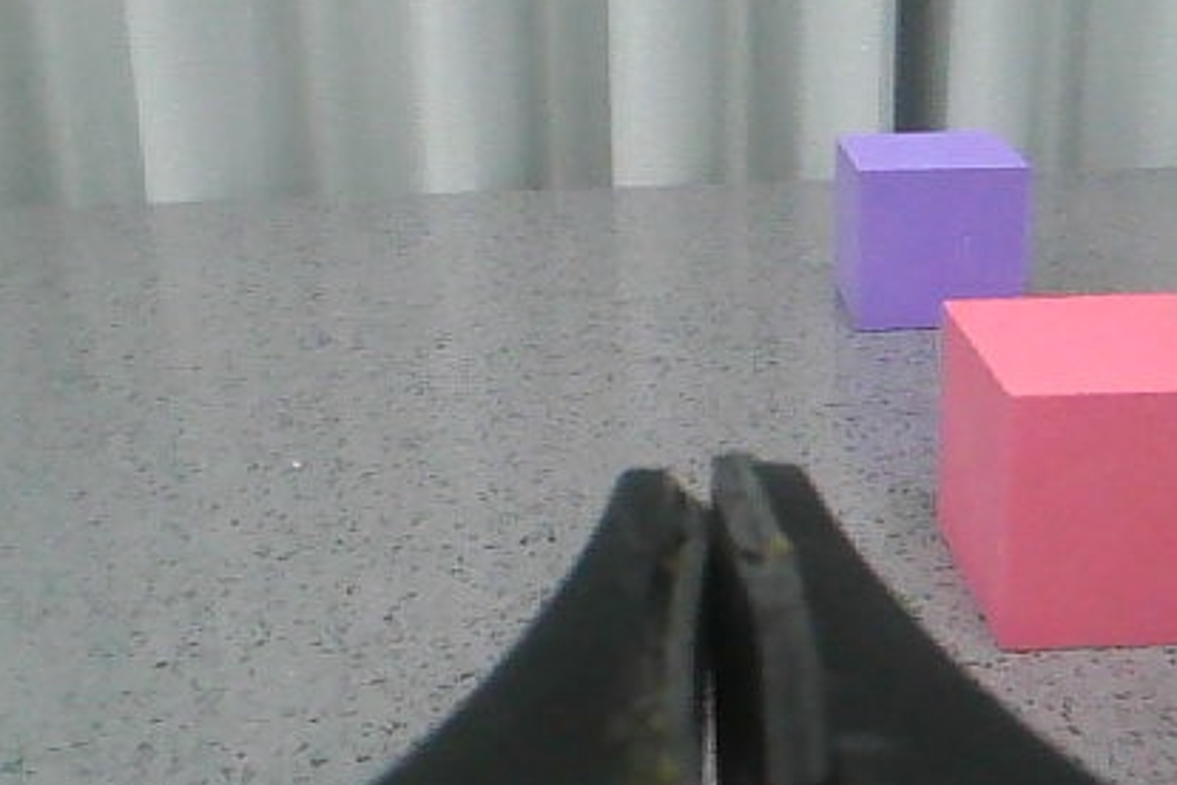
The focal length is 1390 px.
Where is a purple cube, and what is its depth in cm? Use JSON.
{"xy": [933, 206], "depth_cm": 49.4}
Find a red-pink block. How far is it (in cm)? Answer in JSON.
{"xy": [1115, 430], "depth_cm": 29.3}
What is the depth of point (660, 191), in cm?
71.2
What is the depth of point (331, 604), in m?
0.33
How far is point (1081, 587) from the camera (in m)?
0.30
